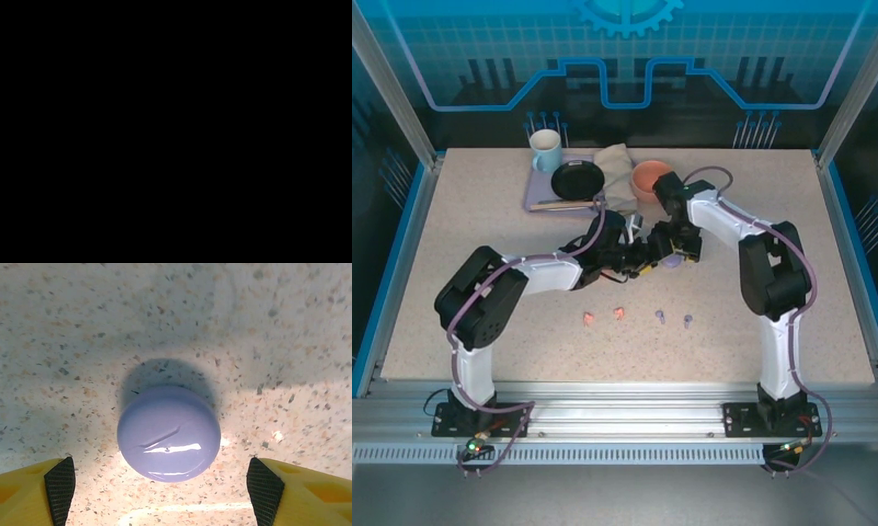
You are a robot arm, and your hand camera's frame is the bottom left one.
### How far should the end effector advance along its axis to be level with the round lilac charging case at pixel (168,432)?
1.8 cm

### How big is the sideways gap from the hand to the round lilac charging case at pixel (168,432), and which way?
Right by 0.4 cm

